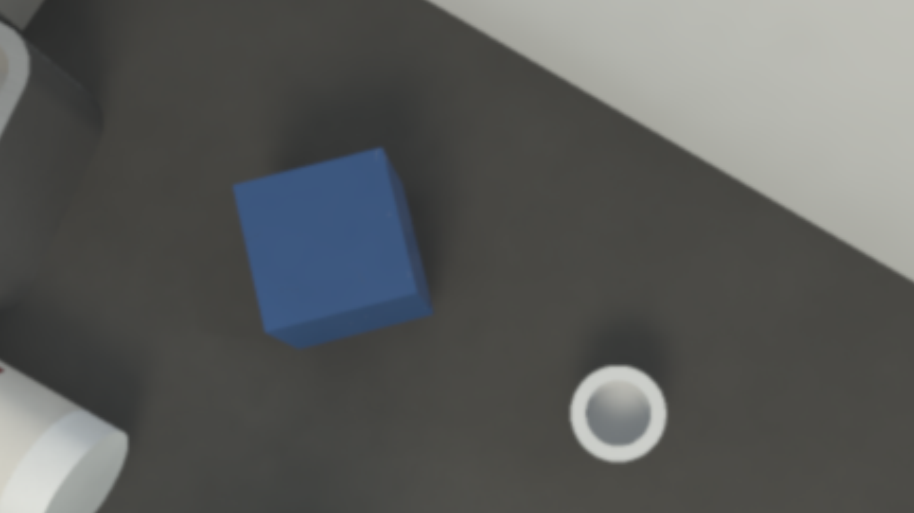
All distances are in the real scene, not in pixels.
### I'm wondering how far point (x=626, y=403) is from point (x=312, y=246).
~12.3 cm

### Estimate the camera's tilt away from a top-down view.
~12 degrees

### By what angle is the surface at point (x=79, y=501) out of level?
~90 degrees

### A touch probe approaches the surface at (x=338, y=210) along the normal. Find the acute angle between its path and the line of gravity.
~0 degrees

